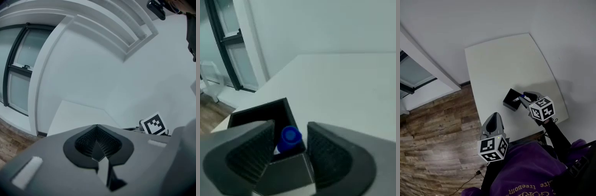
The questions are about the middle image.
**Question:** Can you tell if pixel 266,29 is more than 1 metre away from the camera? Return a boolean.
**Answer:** false

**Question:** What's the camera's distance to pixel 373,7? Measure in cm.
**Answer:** 36.8 centimetres

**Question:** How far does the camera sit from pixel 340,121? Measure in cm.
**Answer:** 26.0 centimetres

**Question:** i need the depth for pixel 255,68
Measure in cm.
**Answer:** 89.8 centimetres

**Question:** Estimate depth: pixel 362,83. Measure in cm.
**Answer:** 34.2 centimetres

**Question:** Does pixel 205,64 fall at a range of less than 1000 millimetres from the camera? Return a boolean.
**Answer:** false

